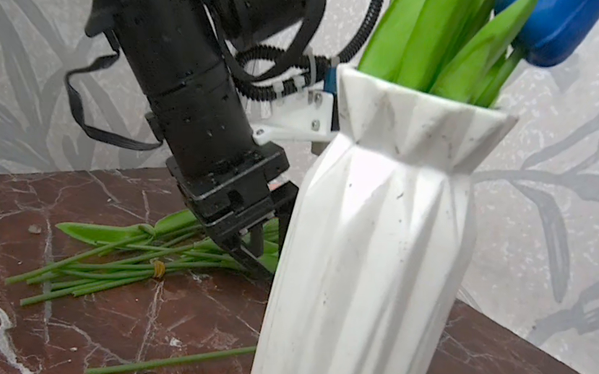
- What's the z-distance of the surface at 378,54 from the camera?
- Roughly 7.6 in from the viewpoint.
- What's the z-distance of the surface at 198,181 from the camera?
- Roughly 12.6 in from the viewpoint.
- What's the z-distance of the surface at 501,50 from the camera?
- Roughly 7.4 in from the viewpoint.
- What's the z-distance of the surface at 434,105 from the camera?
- Roughly 6.8 in from the viewpoint.
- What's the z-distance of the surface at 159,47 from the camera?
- Roughly 11.3 in from the viewpoint.
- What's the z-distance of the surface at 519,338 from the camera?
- Roughly 21.7 in from the viewpoint.
